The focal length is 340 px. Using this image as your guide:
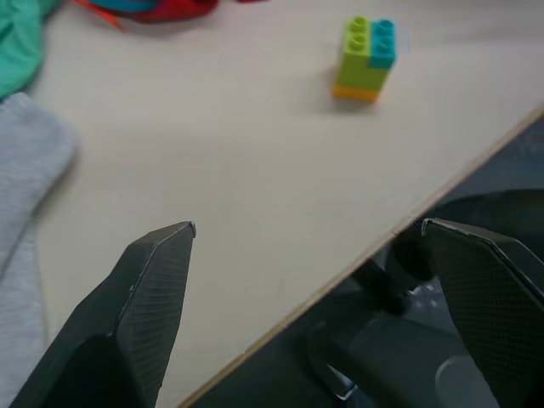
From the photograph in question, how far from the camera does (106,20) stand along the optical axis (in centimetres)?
25.1

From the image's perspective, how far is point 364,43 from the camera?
0.647 ft

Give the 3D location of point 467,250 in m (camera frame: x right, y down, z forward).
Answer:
(0.048, 0.011, 0.081)

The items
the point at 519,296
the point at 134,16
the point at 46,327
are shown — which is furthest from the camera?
the point at 134,16

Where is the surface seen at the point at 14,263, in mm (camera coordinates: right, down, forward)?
(-121, 28, 155)

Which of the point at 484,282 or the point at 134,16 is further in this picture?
the point at 134,16

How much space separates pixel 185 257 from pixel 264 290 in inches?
3.07

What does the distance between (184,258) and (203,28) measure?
0.216 m

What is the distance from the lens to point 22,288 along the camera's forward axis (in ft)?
0.497

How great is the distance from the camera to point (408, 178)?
192mm

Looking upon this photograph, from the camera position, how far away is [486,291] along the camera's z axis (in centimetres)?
7.3

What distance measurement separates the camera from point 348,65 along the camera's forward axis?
0.200 m

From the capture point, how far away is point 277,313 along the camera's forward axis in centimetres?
16.0

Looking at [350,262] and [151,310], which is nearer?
[151,310]

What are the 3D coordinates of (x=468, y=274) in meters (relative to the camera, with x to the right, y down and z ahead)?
(0.047, 0.017, 0.080)

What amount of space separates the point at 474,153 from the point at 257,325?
0.526 ft

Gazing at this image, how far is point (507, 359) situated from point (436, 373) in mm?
256

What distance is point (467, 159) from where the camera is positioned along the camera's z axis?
0.646 feet

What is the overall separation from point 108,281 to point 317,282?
0.386 ft

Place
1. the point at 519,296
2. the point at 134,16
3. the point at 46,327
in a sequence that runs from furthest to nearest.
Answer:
the point at 134,16
the point at 46,327
the point at 519,296

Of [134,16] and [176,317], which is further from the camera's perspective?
[134,16]

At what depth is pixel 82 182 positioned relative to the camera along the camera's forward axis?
18.6 cm

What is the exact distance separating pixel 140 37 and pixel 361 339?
14.94 inches
